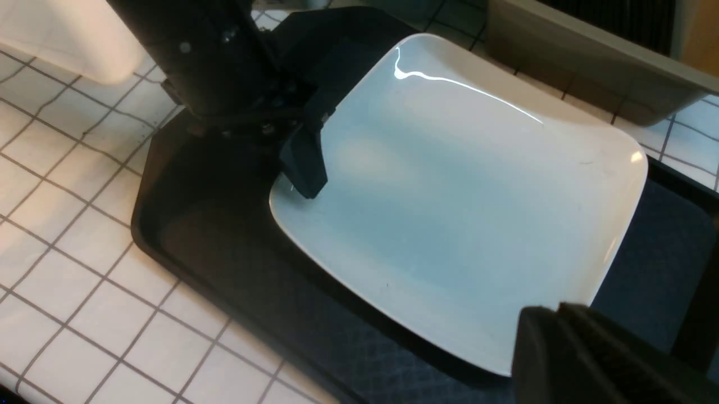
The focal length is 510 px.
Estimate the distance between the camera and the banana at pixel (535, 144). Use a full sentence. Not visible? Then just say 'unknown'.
unknown
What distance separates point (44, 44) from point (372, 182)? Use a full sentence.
The direct distance between point (44, 44) and point (372, 182) works out to 0.284 m.
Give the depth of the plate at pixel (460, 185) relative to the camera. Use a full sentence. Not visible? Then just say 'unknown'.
The plate at pixel (460, 185) appears at a camera distance of 0.423 m.
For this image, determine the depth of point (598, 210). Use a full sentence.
The depth of point (598, 210) is 0.422 m.
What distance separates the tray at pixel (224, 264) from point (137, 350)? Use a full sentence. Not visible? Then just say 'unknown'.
The straight-line distance between the tray at pixel (224, 264) and point (137, 350) is 0.081 m.
